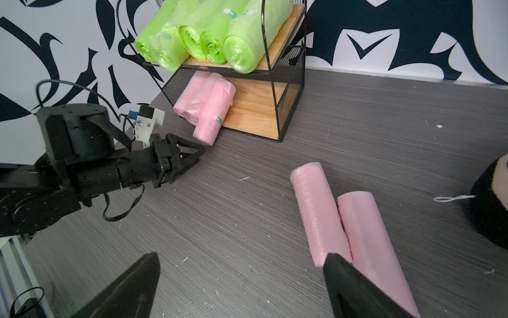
Nudge the green-labelled roll at pixel <244, 45> a little rightward in the picture: are the pink roll at pixel <327, 239> and the green-labelled roll at pixel <244, 45> then further apart or closer together?
(A) further apart
(B) closer together
B
Which horizontal direction in the camera image points from the green-labelled roll at pixel <244, 45> toward the pink roll at pixel <327, 239>: left or right?
(A) left
(B) right
B
